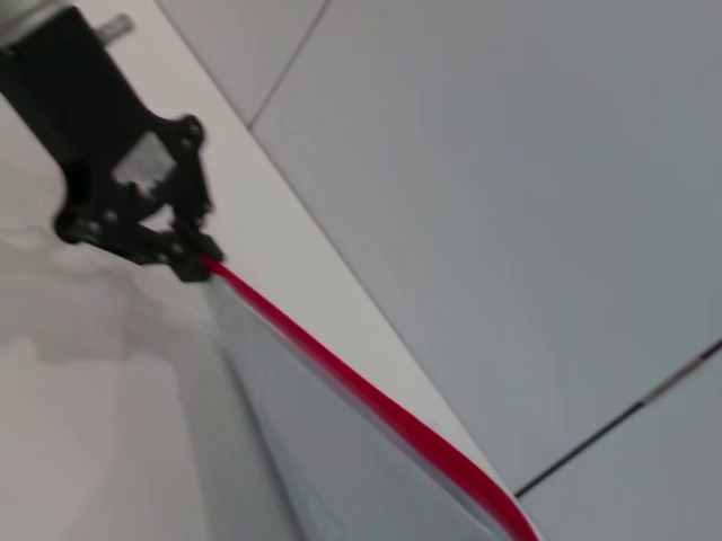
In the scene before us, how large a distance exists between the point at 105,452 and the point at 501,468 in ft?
1.078

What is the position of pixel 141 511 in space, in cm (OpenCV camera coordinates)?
(-11.3, 12.0, 34.4)

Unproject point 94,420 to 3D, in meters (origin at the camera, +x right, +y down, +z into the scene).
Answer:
(-0.145, 0.079, 0.363)

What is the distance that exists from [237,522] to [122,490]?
6.4 centimetres

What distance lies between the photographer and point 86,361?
385mm

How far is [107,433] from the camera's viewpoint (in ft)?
1.190

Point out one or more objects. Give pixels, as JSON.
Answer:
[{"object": "black linkage", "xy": [134, 202]}]

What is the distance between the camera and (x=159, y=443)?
377 millimetres

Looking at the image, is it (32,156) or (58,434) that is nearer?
(58,434)

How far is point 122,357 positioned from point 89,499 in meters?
0.093

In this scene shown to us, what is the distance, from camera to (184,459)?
0.380 m

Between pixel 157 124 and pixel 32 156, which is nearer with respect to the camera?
pixel 157 124

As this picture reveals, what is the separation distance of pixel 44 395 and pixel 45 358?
2.3 centimetres

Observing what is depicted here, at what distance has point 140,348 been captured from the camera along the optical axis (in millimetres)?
415

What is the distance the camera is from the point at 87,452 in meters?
0.348

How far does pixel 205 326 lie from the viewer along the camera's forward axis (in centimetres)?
46.2

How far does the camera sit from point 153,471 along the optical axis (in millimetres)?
364
